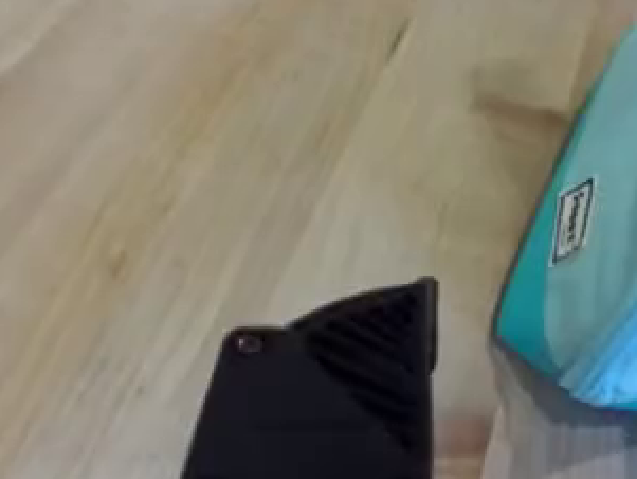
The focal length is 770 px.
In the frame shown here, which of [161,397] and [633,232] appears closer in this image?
[633,232]

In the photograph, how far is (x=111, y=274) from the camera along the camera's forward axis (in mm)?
292

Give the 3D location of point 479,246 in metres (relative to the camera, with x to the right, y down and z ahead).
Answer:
(0.066, 0.003, 0.311)

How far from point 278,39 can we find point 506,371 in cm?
18.9

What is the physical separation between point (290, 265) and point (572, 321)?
11.2 centimetres

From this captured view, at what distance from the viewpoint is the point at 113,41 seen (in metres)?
0.36

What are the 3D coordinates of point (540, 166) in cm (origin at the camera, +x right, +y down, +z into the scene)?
(10.1, -3.3, 34.0)

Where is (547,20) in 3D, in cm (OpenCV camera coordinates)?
(12.2, -11.8, 39.9)

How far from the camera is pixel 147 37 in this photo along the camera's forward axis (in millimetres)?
360

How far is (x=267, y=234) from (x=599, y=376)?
0.14 metres

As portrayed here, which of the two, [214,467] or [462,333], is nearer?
[214,467]

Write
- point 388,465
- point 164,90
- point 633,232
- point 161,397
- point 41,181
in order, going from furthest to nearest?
point 164,90
point 41,181
point 161,397
point 633,232
point 388,465

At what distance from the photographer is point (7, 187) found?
308 millimetres

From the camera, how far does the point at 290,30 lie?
37.2 cm

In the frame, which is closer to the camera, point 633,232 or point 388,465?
point 388,465

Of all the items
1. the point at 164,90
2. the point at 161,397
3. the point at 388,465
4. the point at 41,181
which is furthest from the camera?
the point at 164,90

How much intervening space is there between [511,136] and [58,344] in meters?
0.21

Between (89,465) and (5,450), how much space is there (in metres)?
0.03

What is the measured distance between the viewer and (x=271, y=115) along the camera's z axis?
0.34 m

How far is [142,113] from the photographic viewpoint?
0.33 metres

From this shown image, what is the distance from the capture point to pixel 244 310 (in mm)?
287

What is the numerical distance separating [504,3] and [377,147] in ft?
0.43

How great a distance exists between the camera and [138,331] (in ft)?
0.92
